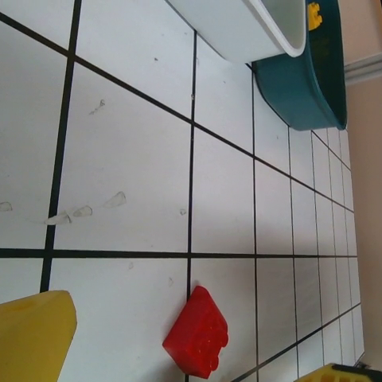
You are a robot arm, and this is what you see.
* **hand-frame displacement to the white container at pixel (242, 27):** right by 1.1 cm / up by 7.9 cm / forward by 19.9 cm
* **end-effector offset to the red brick at pixel (196, 333):** left by 1.9 cm / down by 9.0 cm / forward by 6.5 cm
